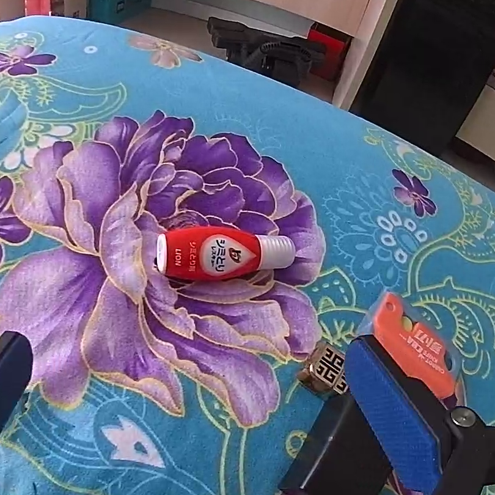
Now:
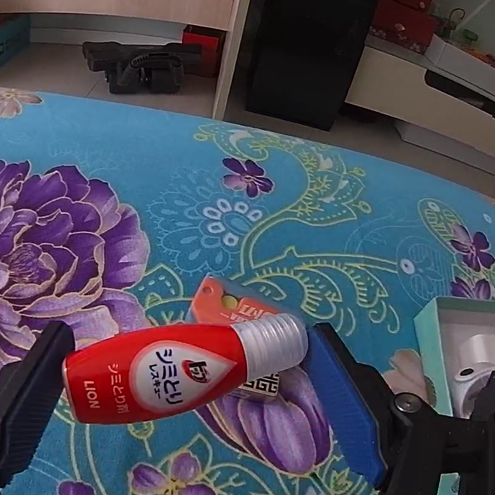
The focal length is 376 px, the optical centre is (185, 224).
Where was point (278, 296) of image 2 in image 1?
[436, 325]
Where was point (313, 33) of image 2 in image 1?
[440, 60]
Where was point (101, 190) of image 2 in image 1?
[275, 170]
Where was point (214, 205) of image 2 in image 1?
[386, 216]
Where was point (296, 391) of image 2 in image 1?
hidden
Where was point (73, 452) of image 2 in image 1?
[223, 466]
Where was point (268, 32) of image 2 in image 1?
[397, 48]
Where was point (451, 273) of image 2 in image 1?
out of view
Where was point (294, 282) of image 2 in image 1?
[449, 314]
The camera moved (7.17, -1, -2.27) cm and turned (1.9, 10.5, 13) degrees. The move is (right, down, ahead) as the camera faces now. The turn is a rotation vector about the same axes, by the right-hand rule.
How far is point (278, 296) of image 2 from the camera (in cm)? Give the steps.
In image 1: (436, 325)
Lens distortion: too large to triangulate
Depth ≈ 24.5 cm
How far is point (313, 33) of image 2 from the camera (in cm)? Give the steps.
In image 1: (440, 60)
Lens distortion: too large to triangulate
Depth ≈ 101.6 cm
